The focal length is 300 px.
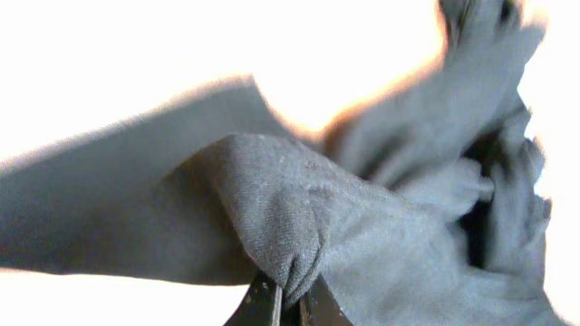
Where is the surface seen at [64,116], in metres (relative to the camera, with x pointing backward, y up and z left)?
(-0.135, 0.022, 0.105)

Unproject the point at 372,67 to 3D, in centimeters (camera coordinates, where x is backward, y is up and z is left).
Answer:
(-27.0, 8.9, -7.5)

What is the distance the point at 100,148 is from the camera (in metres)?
0.143

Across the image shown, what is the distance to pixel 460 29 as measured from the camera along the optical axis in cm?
36.0

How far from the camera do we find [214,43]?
182mm

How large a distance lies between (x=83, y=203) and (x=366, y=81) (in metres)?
0.227

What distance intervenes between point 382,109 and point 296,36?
0.104 m

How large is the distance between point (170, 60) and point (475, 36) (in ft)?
1.239

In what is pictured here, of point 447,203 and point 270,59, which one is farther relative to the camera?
point 447,203

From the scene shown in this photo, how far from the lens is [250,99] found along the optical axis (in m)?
0.194

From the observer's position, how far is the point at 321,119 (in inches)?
8.95

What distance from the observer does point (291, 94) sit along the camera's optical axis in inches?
8.37

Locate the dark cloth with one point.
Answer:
[363, 217]

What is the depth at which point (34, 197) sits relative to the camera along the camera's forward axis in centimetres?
12.8

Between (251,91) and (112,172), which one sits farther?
(251,91)

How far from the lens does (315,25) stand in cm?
23.3

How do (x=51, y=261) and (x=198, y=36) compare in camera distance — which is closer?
(x=51, y=261)

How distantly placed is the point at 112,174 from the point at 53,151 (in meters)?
0.026
